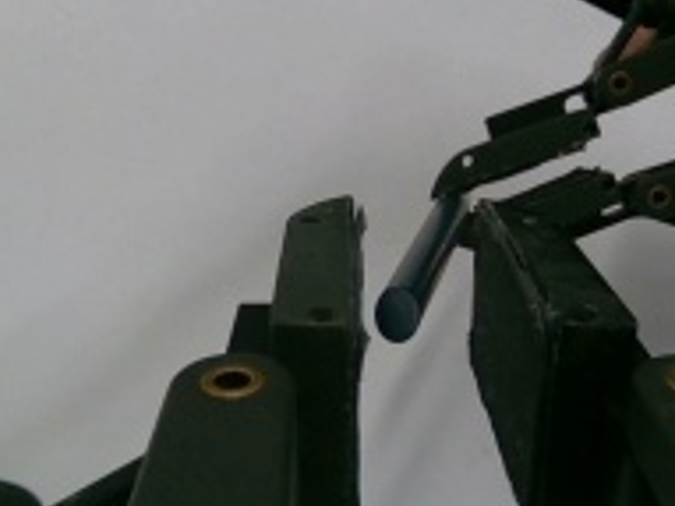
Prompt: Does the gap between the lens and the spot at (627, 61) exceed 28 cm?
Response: No.

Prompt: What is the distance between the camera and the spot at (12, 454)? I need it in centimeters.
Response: 18.4 cm.

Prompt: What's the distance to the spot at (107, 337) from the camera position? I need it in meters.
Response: 0.214 m.

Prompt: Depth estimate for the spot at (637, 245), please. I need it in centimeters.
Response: 31.7 cm.

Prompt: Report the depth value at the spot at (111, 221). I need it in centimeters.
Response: 24.4 cm.

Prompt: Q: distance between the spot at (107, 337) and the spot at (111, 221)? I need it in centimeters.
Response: 4.6 cm.

